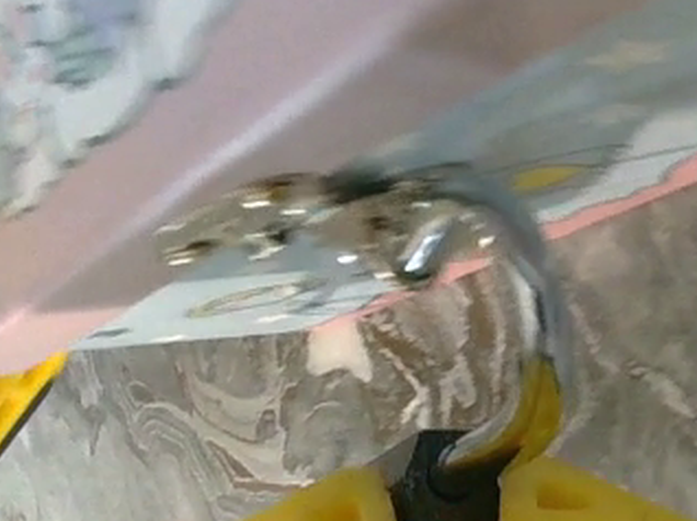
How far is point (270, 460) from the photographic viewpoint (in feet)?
0.65

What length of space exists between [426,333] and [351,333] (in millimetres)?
22

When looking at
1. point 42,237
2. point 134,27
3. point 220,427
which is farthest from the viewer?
point 220,427

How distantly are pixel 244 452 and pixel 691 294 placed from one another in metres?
0.12

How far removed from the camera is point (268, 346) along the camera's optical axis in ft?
0.65

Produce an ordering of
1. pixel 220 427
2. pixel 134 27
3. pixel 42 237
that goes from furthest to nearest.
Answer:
pixel 220 427 > pixel 42 237 > pixel 134 27

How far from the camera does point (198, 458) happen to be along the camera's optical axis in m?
0.23

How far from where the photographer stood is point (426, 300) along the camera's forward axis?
15.6cm

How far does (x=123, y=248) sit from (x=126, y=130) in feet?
0.04

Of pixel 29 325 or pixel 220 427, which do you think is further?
pixel 220 427

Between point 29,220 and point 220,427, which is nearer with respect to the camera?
point 29,220

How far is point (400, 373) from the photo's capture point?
0.16 metres

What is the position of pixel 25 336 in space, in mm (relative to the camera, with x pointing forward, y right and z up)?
(115, -41, -9)

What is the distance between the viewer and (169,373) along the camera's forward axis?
9.36 inches

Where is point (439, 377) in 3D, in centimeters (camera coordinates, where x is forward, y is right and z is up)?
(15.4, 1.6, -2.1)

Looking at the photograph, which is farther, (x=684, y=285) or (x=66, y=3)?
(x=684, y=285)

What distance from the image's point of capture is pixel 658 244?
0.384 ft

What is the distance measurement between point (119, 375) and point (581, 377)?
6.70 inches

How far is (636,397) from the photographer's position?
4.77 inches

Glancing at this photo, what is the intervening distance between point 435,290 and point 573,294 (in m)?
0.03

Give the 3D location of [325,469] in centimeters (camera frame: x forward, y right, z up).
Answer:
(18.2, -0.4, -4.3)

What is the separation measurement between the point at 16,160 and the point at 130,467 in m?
0.17

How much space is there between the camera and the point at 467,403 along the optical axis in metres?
0.15
